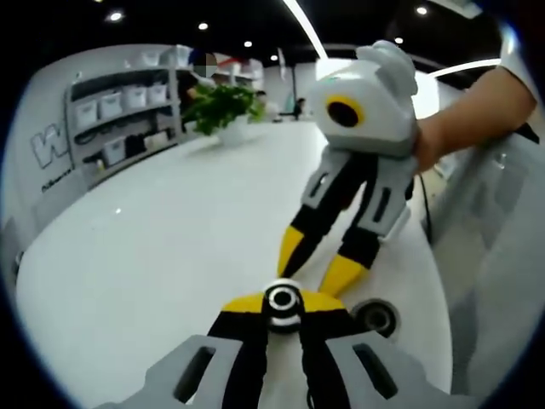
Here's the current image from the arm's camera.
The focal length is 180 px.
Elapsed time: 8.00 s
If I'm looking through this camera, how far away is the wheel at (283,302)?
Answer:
Measured from the camera, the wheel at (283,302) is 11.9 centimeters away.
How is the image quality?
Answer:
Slightly blurry, with fisheye distortion and dark corners.
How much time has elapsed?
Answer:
The elapsed time is 8.00 s.
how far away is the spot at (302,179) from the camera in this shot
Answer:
Seen from the camera, the spot at (302,179) lies at a depth of 35.6 centimeters.
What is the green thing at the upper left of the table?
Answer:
A leafy potted plant.
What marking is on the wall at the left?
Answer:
There is a large grey letter W on the wall.
